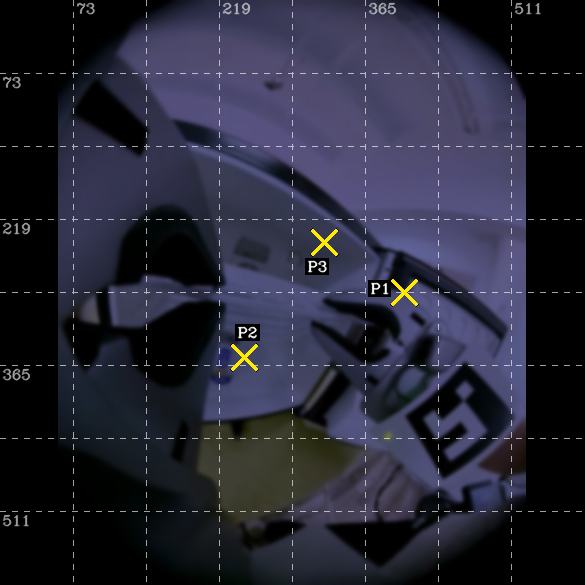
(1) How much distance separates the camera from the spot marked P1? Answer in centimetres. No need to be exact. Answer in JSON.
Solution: {"value_cm": 21}
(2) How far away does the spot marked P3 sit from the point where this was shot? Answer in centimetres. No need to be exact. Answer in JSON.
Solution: {"value_cm": 27}
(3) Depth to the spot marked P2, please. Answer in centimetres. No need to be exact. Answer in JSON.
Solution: {"value_cm": 40}
